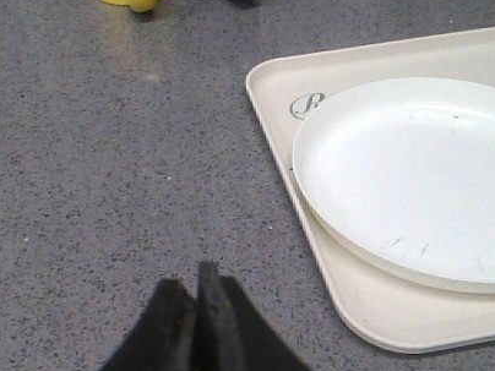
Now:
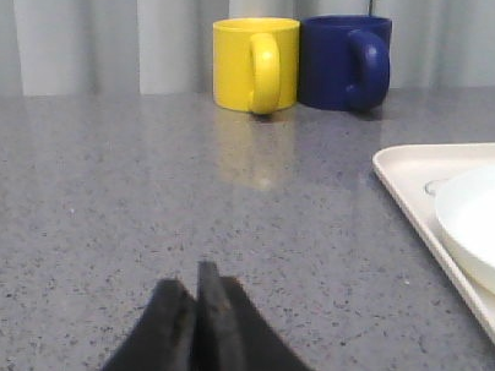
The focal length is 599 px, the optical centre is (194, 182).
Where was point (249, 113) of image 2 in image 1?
[128, 8]
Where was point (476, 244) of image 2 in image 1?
[327, 178]
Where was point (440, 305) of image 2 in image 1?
[294, 250]
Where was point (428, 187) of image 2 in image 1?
[293, 108]
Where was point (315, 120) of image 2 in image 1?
[194, 13]
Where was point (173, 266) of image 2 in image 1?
[73, 237]
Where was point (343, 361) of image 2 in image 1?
hidden
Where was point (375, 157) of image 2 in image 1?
[247, 78]
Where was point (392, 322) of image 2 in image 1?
[257, 275]
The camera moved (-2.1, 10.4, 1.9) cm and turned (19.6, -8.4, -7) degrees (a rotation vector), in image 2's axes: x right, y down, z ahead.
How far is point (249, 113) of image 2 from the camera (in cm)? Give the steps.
Match in image 1: (128, 8)
Lens distortion: small
Without the rotation = (128, 8) rotated by (-19.6, 8.4, 7) degrees = (226, 217)
Disparity in y = 217 - 113 = 104 px
Pixels from centre = 217 - 182 = 35 px
Depth = (focal length * move down - pixels from centre * move ahead) / disparity = (599 * 10.4 - 35 * 1.9) / 104 = (6229.6 - 66.5) / 104 = 6163.1 / 104 = 59.3 cm
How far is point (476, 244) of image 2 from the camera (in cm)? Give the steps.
Match in image 1: (327, 178)
Lens distortion: small
Without the rotation = (327, 178) rotated by (-19.6, 8.4, 7) degrees = (422, 420)
Disparity in y = 420 - 244 = 176 px
Pixels from centre = 420 - 182 = 238 px
Depth = (focal length * move down - pixels from centre * move ahead) / disparity = (599 * 10.4 - 238 * 1.9) / 176 = (6229.6 - 452.2) / 176 = 5777.4 / 176 = 32.8 cm
